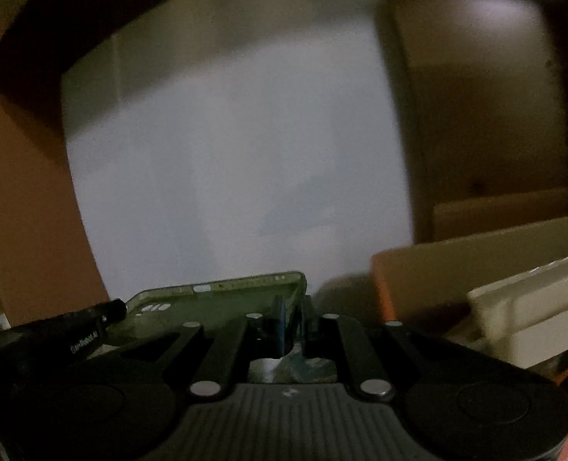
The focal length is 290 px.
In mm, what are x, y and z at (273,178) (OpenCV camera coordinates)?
(-11, -54, 297)

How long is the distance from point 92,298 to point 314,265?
1.138 feet

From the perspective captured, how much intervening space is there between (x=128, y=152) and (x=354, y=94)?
0.932 feet

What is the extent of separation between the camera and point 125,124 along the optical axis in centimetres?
31.9

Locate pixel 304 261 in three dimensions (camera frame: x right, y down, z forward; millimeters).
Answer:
(23, 35, 317)

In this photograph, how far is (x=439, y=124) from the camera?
0.739ft

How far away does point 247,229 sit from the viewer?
0.321 metres

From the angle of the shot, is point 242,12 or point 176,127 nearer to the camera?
point 242,12

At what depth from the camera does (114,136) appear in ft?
1.075

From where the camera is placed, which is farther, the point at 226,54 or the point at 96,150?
the point at 96,150

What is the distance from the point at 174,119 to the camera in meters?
0.302

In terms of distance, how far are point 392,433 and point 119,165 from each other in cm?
40.6

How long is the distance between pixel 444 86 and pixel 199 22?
272mm

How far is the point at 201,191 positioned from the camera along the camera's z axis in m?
0.321

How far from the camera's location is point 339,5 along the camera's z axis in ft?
0.725

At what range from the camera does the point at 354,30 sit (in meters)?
0.228

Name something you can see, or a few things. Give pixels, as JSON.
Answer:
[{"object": "green phone case", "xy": [226, 301]}]
